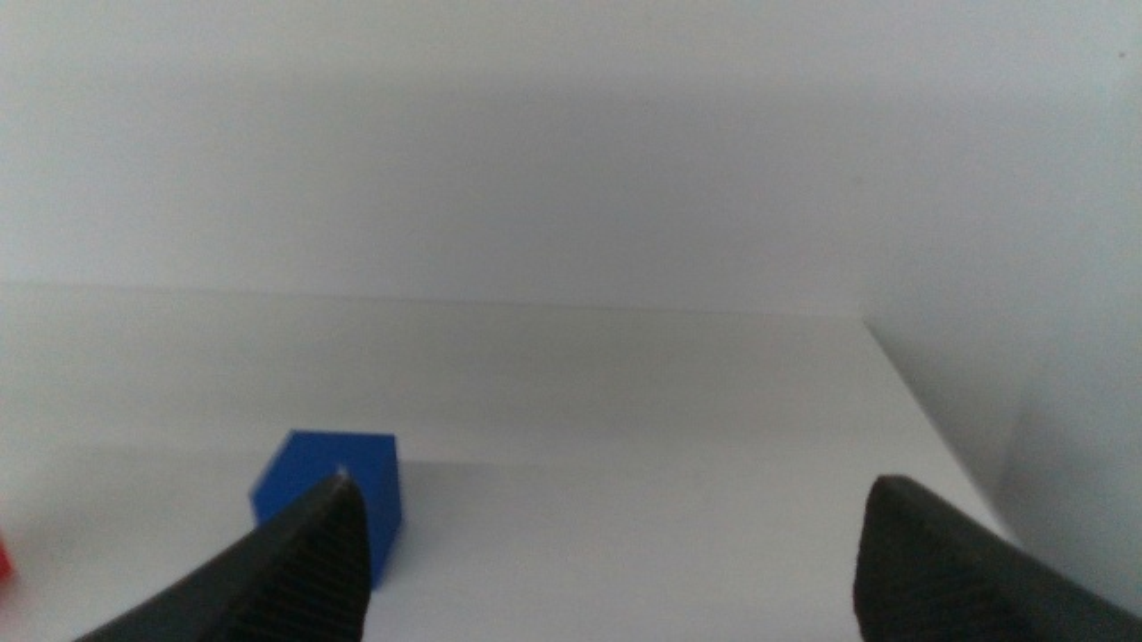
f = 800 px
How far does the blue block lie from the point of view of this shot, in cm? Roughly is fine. 37 cm.
